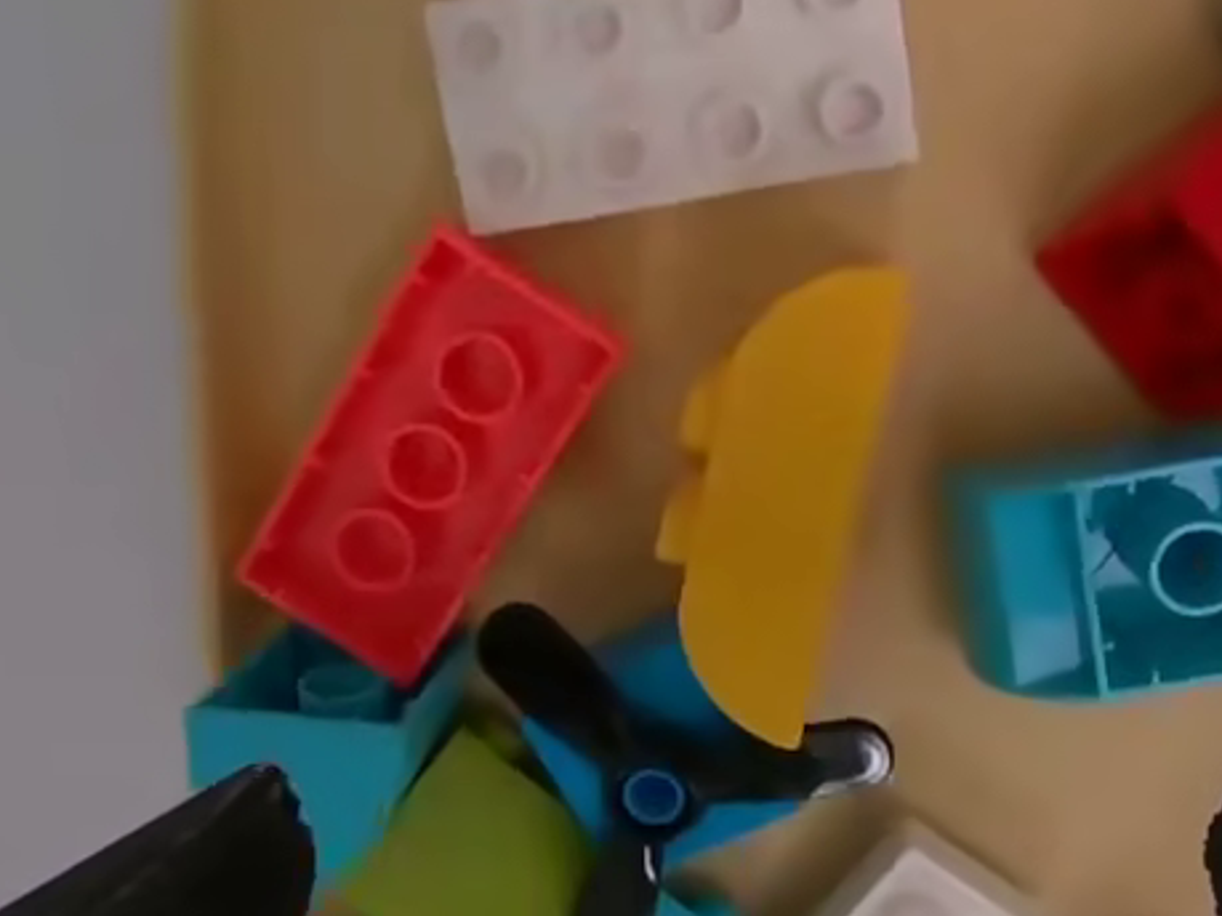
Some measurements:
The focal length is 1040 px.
> Tell me how wide the red brick at 424,456 is. Measure in inches. Just the number.
1.3
> Now find how far the black propeller at 648,802 is from the white brick at 674,70. Measure in inches. Just the number.
4.1
